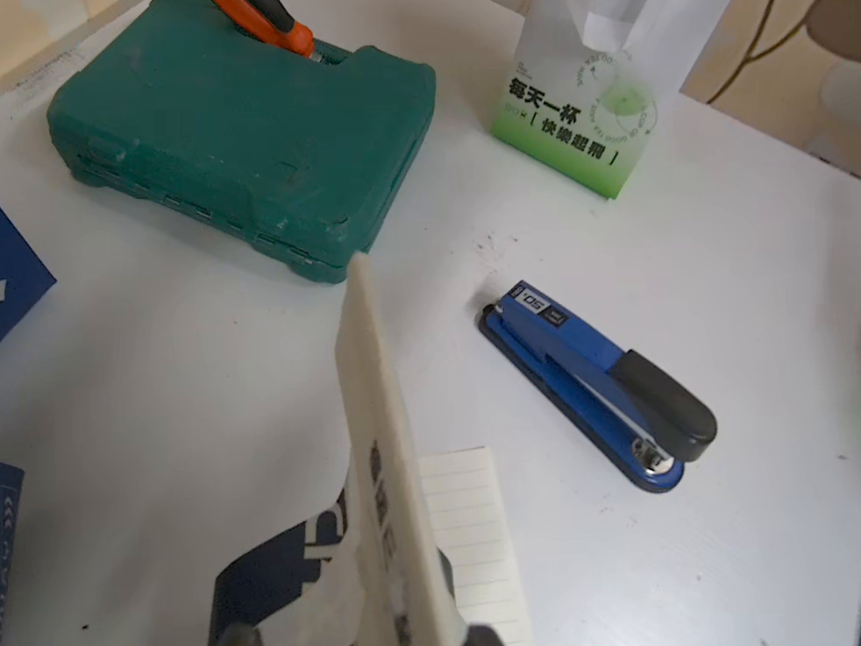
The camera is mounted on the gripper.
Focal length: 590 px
Looking at the blue stapler, how wide is it? (Unit: cm)

~5.5 cm.

